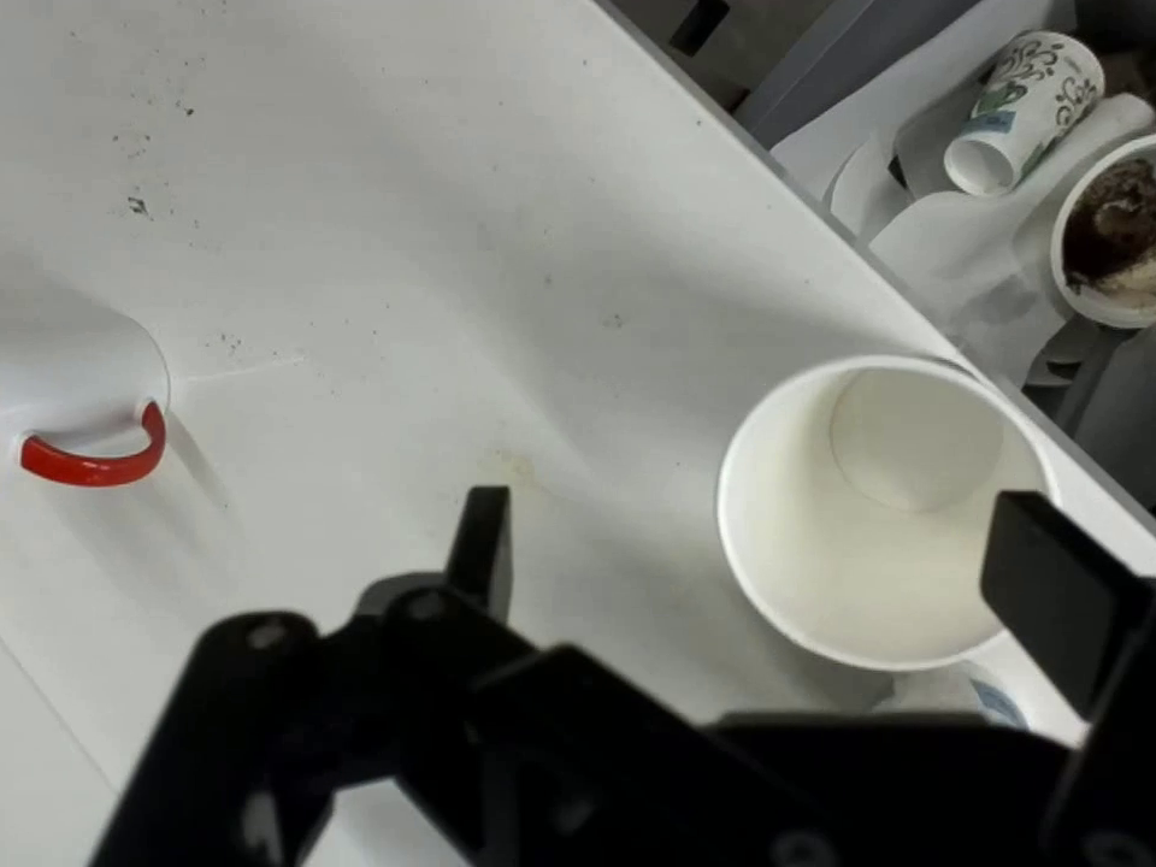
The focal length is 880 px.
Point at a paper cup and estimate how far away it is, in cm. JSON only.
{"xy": [1041, 94], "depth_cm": 68.4}
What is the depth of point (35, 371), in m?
0.42
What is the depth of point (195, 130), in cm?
45.0
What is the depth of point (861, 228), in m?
0.74
